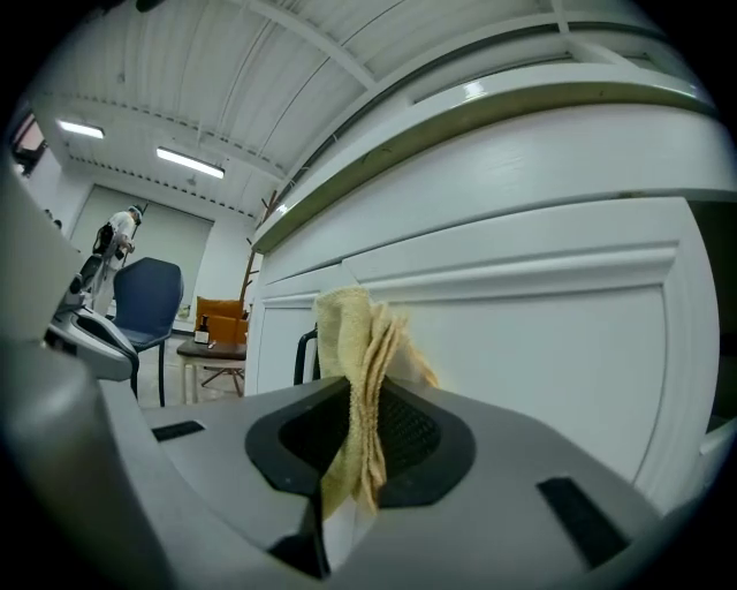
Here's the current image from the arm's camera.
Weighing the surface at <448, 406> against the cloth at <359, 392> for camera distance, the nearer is the surface at <448, 406>.
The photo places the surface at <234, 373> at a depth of 1026 mm.
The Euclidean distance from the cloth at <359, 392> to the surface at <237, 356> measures 779 mm.
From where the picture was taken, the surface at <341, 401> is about 88 mm away.
